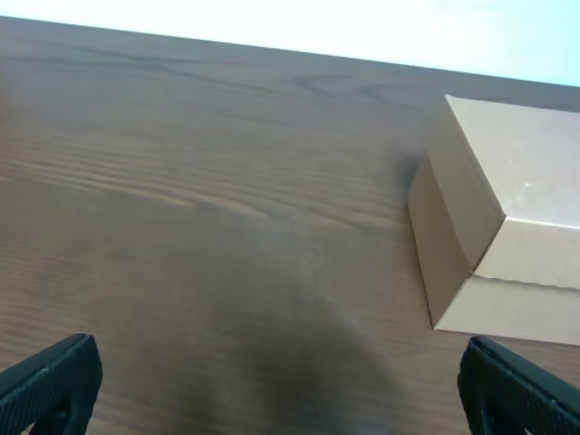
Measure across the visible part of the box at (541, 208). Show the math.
Physical span ≈ 15.6 cm
Endpoints: (527, 337), (553, 111)
Apparent span = √((553 - 527)² + (337 - 111)²) = 227 px
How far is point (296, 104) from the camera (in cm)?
46.3
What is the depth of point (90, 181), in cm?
34.1
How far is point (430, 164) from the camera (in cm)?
28.9
